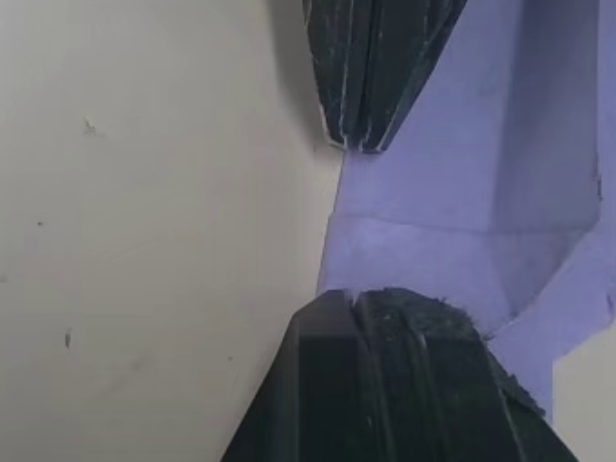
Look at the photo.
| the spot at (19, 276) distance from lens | 9.4 cm |
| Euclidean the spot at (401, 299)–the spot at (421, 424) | 2.0 cm |
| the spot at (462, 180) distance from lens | 10.7 cm |
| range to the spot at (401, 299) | 8.0 cm |
